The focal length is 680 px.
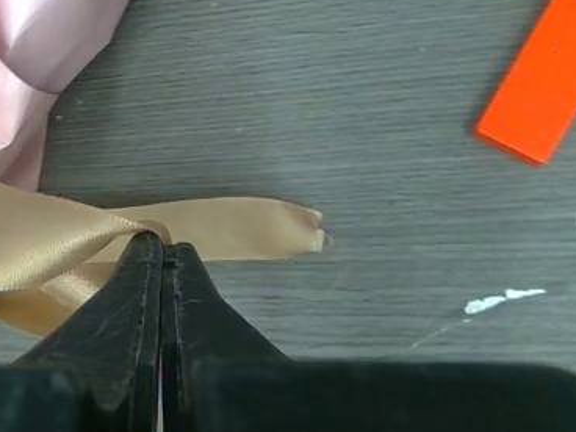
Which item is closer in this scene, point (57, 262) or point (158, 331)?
point (158, 331)

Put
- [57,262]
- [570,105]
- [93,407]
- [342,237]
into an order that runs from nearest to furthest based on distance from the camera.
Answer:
[93,407] < [57,262] < [570,105] < [342,237]

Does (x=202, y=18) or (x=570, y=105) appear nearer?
(x=570, y=105)

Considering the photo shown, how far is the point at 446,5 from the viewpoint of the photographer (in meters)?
0.261

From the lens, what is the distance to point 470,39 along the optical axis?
260 mm

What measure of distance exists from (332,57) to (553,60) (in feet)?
0.249

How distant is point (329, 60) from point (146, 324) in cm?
19.0

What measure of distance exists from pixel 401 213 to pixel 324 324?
5.0cm

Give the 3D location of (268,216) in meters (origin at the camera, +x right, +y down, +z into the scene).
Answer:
(-0.008, 0.000, 0.238)

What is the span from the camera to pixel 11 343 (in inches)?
10.91

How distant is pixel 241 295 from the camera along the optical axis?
0.874ft

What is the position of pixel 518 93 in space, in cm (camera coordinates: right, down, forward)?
(7.7, -4.2, 24.4)

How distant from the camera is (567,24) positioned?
0.794 feet

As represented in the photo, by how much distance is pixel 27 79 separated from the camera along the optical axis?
217 millimetres

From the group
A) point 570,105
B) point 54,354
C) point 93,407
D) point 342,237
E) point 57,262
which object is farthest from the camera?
point 342,237

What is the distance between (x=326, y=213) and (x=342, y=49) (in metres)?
0.064

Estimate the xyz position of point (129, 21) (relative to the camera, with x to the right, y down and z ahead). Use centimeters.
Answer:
(-6.7, -8.3, 27.6)

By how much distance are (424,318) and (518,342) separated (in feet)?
0.104

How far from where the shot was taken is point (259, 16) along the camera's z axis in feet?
0.885

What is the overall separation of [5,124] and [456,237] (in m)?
0.164

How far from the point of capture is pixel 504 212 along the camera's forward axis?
256 mm

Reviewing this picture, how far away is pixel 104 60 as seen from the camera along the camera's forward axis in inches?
10.91

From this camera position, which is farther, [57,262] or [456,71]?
[456,71]
